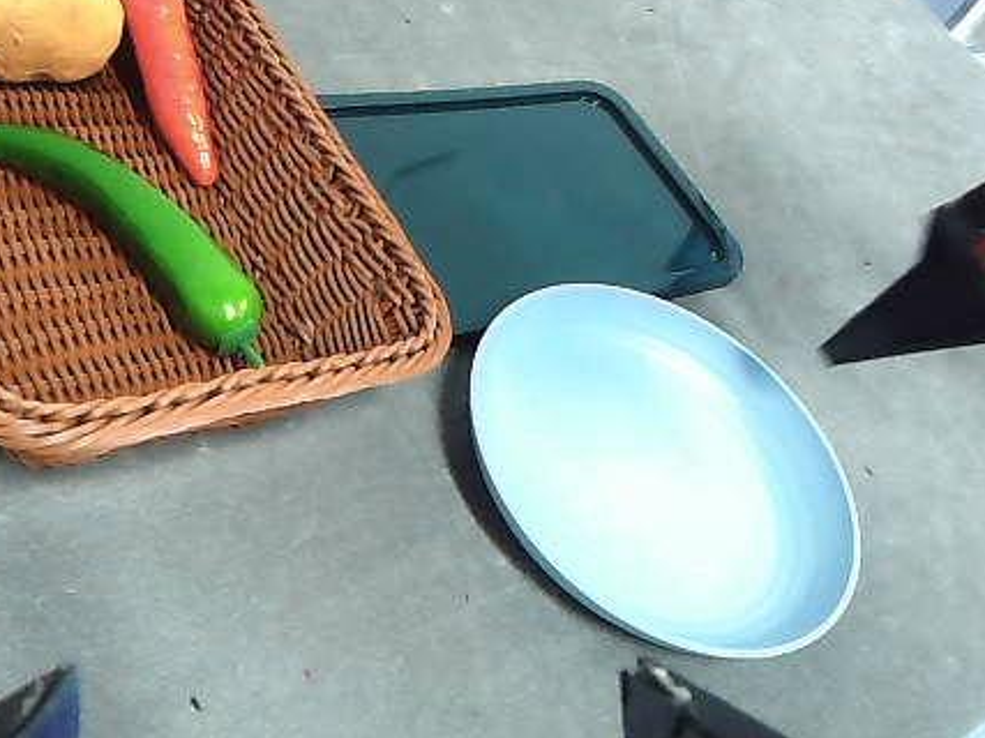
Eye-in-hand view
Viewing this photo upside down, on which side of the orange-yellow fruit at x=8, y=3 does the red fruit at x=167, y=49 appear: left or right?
Left.

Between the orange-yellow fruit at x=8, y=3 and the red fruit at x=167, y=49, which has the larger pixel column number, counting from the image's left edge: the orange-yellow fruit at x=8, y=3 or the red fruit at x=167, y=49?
The red fruit.

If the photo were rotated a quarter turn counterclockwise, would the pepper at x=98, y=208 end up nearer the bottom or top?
Bottom.

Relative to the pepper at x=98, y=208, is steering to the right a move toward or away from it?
Away from.

